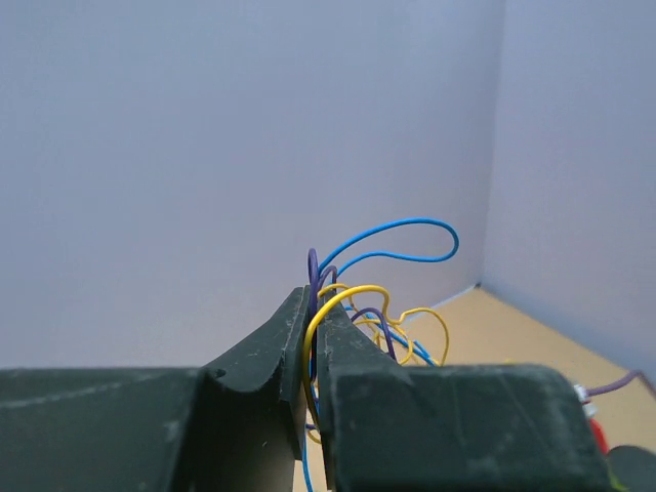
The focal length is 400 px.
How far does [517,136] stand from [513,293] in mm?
403

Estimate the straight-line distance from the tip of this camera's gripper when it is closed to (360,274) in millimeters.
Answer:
724

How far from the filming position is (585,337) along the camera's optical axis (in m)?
0.897

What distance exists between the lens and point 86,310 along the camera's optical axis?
23.09 inches

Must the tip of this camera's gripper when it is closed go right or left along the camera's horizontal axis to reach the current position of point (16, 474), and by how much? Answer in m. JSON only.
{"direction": "left", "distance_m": 0.018}

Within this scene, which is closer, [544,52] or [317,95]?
[317,95]

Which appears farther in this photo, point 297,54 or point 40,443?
point 297,54

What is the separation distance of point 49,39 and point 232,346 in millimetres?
500

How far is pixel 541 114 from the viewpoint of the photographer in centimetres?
80.5

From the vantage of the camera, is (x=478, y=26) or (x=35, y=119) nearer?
(x=35, y=119)

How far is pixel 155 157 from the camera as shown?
1.767 feet

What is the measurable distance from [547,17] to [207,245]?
2.420ft

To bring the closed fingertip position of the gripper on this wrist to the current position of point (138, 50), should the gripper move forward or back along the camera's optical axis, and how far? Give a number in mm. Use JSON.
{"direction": "forward", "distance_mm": 323}

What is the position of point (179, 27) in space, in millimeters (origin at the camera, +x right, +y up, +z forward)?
(-184, 274, 484)

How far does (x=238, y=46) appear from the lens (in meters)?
0.531

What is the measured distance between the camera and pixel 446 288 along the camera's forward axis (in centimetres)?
106.6

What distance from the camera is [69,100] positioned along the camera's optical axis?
458 mm

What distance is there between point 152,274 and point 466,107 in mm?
676

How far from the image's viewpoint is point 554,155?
814 mm

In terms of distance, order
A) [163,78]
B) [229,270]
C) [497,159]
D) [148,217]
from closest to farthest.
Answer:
1. [163,78]
2. [148,217]
3. [229,270]
4. [497,159]

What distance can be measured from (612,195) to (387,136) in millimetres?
436

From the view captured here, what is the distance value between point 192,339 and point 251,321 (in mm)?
113

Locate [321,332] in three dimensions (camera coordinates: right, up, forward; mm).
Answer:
(-2, -21, 103)

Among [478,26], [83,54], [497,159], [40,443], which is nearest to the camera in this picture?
[40,443]

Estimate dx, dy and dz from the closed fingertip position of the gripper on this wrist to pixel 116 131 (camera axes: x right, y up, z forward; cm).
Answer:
(-26.3, 16.7, 34.9)

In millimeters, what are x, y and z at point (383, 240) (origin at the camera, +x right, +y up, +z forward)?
(113, 24, 862)

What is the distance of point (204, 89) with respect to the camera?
1.750ft
